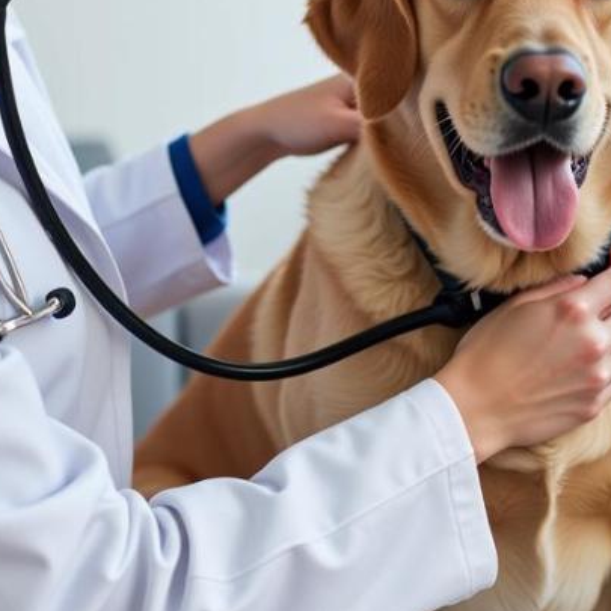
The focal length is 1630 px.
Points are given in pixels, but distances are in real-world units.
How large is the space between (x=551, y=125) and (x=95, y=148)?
46.8 inches

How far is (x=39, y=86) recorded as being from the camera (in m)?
1.46

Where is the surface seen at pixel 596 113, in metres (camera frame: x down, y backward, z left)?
(-0.16, -1.32, -0.24)

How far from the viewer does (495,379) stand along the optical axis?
3.95 feet

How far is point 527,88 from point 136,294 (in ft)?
1.84

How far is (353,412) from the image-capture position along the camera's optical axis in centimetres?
141

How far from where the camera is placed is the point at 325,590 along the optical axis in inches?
42.9

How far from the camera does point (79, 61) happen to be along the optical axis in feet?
11.1

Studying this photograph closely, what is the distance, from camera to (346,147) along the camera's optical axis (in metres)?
1.66

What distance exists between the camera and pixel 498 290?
1416 mm

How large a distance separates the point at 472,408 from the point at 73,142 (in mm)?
1313

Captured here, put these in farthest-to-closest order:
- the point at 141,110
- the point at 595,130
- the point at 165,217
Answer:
the point at 141,110 → the point at 165,217 → the point at 595,130

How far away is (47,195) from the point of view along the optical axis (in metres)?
1.22

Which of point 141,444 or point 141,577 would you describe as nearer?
point 141,577

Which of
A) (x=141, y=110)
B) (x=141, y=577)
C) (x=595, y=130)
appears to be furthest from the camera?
(x=141, y=110)

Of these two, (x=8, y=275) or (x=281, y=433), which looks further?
(x=281, y=433)

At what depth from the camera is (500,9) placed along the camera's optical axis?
1379 millimetres

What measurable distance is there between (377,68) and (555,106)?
9.0 inches

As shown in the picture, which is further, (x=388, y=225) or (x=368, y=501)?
(x=388, y=225)

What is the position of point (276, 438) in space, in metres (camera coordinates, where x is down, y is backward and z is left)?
(0.13, -1.57, 0.03)

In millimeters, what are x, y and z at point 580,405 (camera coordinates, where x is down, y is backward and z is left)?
(76, -1235, -209)

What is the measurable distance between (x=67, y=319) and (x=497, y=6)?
47cm

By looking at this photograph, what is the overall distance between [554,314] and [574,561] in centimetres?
29
